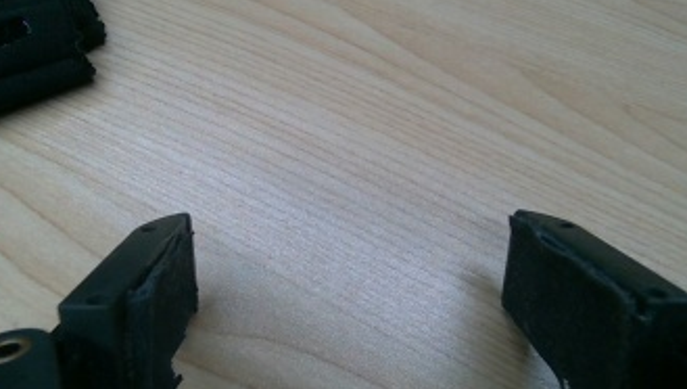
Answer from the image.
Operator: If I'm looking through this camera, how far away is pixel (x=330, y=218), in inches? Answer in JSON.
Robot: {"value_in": 4.6}
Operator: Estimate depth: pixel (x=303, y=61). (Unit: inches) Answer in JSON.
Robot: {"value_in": 5.7}
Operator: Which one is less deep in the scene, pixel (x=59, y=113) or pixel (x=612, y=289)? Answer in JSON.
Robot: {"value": "pixel (x=612, y=289)"}
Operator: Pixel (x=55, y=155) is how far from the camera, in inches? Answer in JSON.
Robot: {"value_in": 4.8}
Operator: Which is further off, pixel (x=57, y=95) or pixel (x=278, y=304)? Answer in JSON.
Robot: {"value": "pixel (x=57, y=95)"}
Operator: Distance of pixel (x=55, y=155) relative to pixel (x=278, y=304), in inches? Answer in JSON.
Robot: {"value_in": 3.0}
